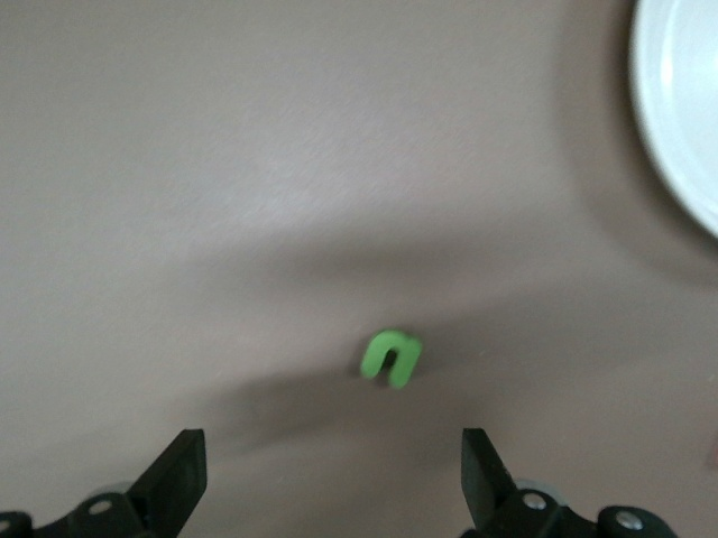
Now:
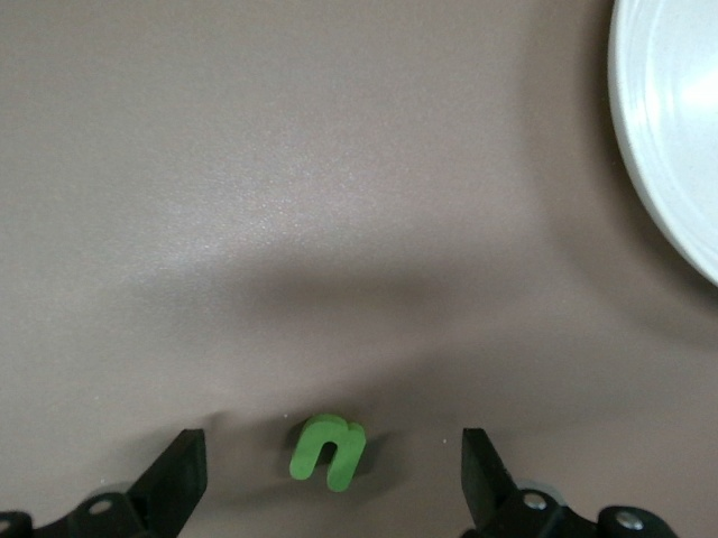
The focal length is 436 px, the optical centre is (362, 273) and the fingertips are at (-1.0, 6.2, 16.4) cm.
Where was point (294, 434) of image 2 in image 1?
[363, 344]
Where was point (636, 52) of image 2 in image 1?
[653, 45]
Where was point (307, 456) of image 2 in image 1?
[375, 359]
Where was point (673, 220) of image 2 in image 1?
[681, 181]
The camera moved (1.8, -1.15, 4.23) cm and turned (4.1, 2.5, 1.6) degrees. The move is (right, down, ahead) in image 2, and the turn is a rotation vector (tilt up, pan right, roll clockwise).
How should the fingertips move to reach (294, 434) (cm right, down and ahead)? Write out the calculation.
Match in image 1: (363, 344)
Lens distortion: small
Without the rotation = (363, 344) rotated by (-4.1, -2.5, -1.6) degrees = (346, 377)
Disparity in y = 377 − 434 = -57 px
Pixels from centre = 377 − 273 = 104 px
Depth = (focal length × move down − pixels from centre × move ahead) ÷ disparity = (436 × (-1.15) − 104 × 4.23) ÷ (-57) = (-501.4 − 439.92) ÷ (-57) = -941.32 ÷ (-57) = 16.5 cm
Right of the camera = (x − centre x) × depth ÷ focal length = (294 − 362) × 16.5 ÷ 436 = -2.6 cm
Down from the camera = (y − centre y) × depth ÷ focal length = (434 − 273) × 16.5 ÷ 436 = 6.1 cm
From the fingertips = (right, down, depth) − fingertips = (-2.6, 6.1, 16.5) − (-1.0, 6.2, 16.4) = (-1.6, -0.1, 0.1) cm
Would closing now pinch that exact spot? yes
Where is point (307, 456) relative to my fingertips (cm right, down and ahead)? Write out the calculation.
Match in image 1: (375, 359)
Lens distortion: small
Without the rotation = (375, 359) rotated by (-4.1, -2.5, -1.6) degrees = (359, 392)
Disparity in y = 392 − 456 = -64 px
Pixels from centre = 392 − 273 = 119 px
Depth = (focal length × move down − pixels from centre × move ahead) ÷ disparity = (436 × (-1.15) − 119 × 4.23) ÷ (-64) = (-501.4 − 503.37) ÷ (-64) = -1004.77 ÷ (-64) = 15.7 cm
Right of the camera = (x − centre x) × depth ÷ focal length = (307 − 362) × 15.7 ÷ 436 = -2.0 cm
Down from the camera = (y − centre y) × depth ÷ focal length = (456 − 273) × 15.7 ÷ 436 = 6.6 cm
From the fingertips = (right, down, depth) − fingertips = (-2.0, 6.6, 15.7) − (-1.0, 6.2, 16.4) = (-1.0, 0.4, -0.7) cm
Would closing now pinch that exact spot? yes
